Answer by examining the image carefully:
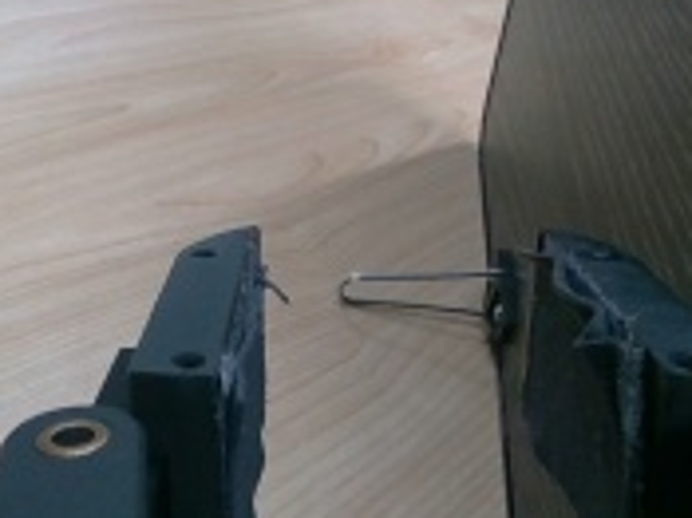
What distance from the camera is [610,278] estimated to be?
9.7 centimetres

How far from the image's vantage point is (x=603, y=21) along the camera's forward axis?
293 millimetres

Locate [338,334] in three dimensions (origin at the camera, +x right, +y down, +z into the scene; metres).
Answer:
(-0.004, 0.030, 0.343)

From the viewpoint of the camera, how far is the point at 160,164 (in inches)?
14.51

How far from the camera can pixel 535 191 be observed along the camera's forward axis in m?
0.345

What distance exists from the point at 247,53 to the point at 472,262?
16.5 cm

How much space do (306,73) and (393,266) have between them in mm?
140

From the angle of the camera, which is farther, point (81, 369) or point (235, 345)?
point (81, 369)

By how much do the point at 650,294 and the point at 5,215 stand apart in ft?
0.893

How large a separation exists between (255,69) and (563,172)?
19.9 cm

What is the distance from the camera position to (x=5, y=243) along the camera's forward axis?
12.01 inches

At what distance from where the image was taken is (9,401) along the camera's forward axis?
262 millimetres

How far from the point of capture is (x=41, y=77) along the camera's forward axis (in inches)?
14.78

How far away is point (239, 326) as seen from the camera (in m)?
0.088

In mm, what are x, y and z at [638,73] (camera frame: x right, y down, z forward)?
(84, -54, 253)

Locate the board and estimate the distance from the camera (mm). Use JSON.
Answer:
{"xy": [662, 33], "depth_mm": 239}

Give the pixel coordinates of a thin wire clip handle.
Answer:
[417, 290]

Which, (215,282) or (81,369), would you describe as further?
(81,369)

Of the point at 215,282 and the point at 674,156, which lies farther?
the point at 674,156
